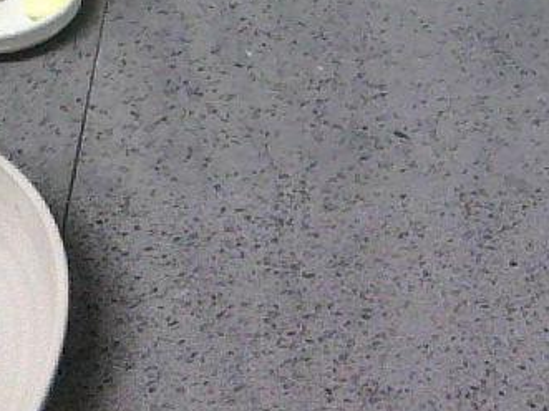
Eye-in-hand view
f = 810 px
Point (135, 128) vs point (488, 333), which is nearer the lens?
point (488, 333)
What depth would a depth sensor at the camera report for point (97, 272)? Roughly is fine.
28cm
i need the depth for point (438, 300)
Roughly is fine.
27cm
Estimate how far from the lens point (234, 246) is. Roughly is fine.
29cm
Compute the norm of the vector from point (531, 174) to point (438, 300). Roughly is fine.
7cm
Work out how far point (531, 174) is from the camera's viewpoint. Roughly is fine.
30cm
